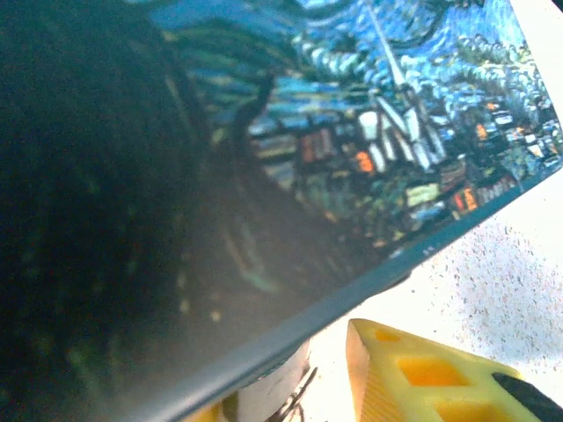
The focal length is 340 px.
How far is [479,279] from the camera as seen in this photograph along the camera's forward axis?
0.625 ft

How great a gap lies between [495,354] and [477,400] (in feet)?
0.507

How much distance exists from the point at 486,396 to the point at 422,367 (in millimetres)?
15

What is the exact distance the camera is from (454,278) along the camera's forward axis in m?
0.177

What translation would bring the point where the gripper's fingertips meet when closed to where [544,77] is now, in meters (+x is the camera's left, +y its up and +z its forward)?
(-0.291, 0.182, 0.283)

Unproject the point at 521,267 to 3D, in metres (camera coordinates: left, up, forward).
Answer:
(-0.157, -0.038, 0.222)

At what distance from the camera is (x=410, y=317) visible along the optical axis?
5.90 inches

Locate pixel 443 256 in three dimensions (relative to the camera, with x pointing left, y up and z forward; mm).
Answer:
(-84, -24, 176)

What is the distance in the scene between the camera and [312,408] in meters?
0.112

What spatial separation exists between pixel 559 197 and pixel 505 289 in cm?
15.7

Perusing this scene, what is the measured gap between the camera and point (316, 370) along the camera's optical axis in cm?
11.7

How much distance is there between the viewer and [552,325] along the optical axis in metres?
0.225

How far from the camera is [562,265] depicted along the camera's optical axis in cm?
26.1

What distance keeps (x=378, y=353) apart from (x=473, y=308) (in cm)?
13.9

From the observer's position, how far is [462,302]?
17.5cm

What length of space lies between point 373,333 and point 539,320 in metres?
0.204

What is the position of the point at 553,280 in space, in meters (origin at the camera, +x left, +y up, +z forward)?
(-0.198, -0.050, 0.246)

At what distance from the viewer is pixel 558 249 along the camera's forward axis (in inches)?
10.45
